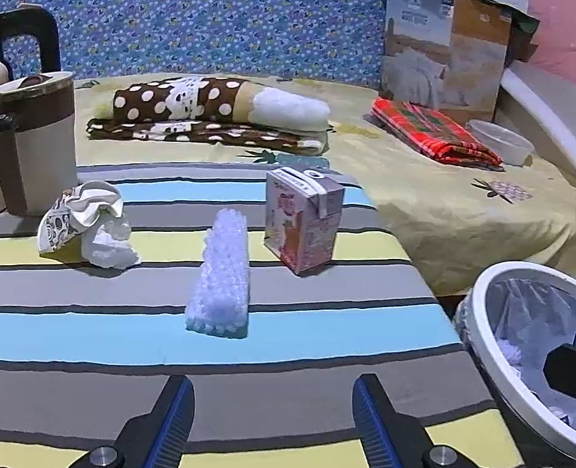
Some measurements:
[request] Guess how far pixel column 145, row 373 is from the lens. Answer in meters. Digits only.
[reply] 0.199
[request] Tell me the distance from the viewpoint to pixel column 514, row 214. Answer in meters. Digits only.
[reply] 0.693
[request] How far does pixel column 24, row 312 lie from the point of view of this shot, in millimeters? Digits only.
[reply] 221
